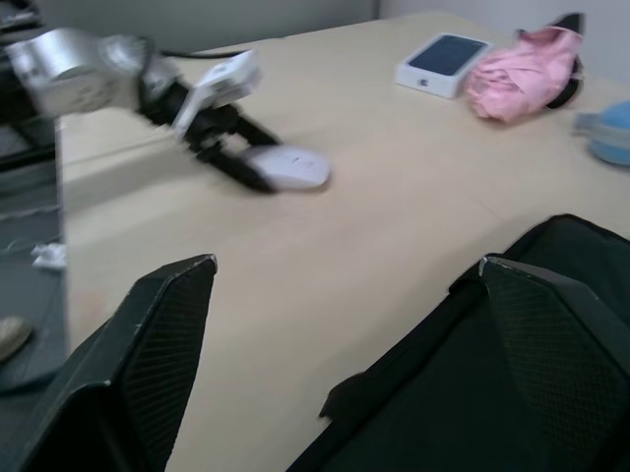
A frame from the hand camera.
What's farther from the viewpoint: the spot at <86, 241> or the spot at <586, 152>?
spot at <586, 152>
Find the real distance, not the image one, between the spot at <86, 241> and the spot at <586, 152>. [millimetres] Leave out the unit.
530
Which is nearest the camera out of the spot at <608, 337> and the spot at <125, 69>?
spot at <608, 337>
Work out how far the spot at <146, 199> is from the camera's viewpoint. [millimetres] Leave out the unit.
362
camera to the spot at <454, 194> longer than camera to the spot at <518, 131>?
No
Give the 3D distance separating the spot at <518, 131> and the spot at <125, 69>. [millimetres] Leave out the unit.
440
